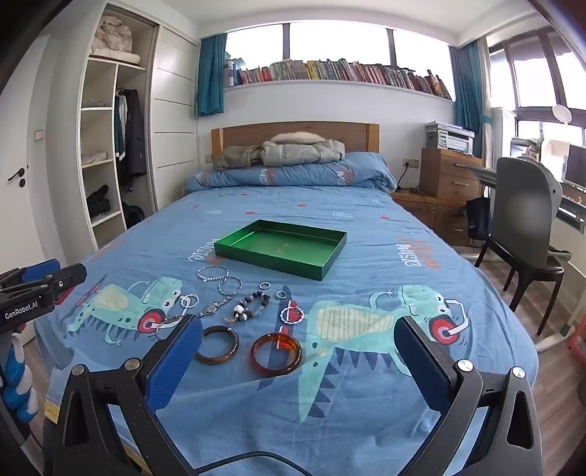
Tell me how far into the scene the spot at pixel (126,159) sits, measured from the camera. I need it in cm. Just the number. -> 119.6
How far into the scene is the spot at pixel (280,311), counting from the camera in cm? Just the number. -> 39.0
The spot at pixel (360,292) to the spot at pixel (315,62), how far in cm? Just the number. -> 217.2
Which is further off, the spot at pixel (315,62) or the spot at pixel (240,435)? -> spot at pixel (315,62)
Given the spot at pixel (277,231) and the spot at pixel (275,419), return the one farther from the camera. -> spot at pixel (277,231)
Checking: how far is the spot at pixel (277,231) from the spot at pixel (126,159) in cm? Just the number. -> 141.6
